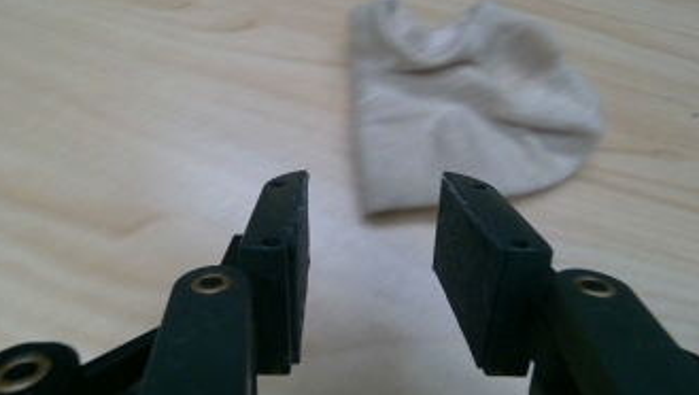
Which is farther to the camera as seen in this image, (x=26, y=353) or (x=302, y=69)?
(x=302, y=69)

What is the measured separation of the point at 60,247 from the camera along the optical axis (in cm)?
14.7

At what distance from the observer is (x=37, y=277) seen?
14.2cm

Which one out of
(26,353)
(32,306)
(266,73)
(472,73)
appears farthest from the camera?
(266,73)

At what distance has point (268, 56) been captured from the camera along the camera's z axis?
191mm

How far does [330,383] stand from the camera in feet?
0.430

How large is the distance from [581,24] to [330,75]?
11.7 centimetres

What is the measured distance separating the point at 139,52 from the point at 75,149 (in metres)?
0.051

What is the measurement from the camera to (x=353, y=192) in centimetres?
16.2

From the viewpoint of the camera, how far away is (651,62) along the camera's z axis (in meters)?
0.198

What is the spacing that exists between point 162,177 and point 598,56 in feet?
0.605

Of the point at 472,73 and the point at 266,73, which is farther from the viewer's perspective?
the point at 266,73

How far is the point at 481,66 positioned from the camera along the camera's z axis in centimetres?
16.3

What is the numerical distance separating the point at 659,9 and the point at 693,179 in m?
0.094

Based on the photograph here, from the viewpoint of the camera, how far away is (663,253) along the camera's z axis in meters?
0.155

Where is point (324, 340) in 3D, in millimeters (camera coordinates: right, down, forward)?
(-8, 43, 137)

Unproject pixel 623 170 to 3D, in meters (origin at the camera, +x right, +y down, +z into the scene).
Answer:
(0.100, -0.010, 0.171)

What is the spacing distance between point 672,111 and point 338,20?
0.141 meters

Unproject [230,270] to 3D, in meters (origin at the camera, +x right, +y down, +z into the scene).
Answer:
(-0.019, 0.012, 0.073)

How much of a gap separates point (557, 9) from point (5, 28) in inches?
9.69

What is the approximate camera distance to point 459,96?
16.5 centimetres

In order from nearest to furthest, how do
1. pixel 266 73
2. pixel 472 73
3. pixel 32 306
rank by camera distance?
pixel 32 306 < pixel 472 73 < pixel 266 73

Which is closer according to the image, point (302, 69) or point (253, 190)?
point (253, 190)
